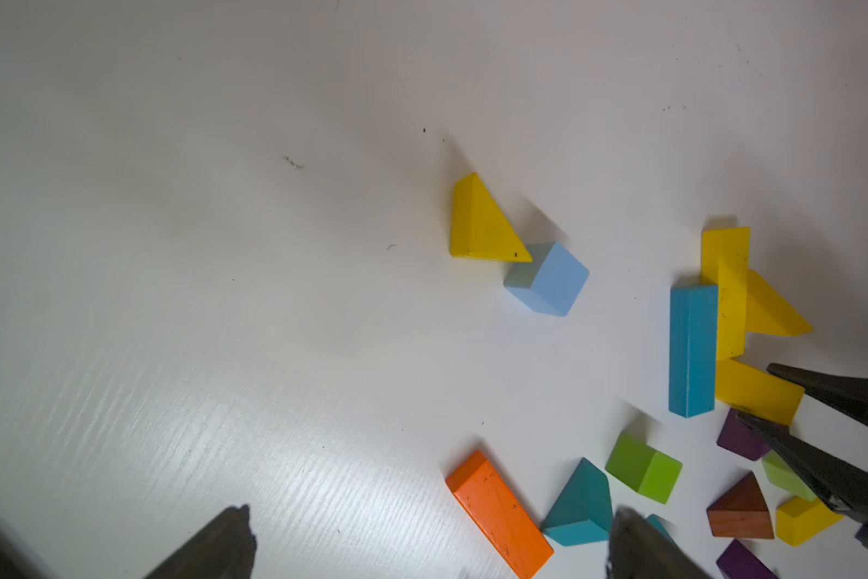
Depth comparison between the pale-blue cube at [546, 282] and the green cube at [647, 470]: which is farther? green cube
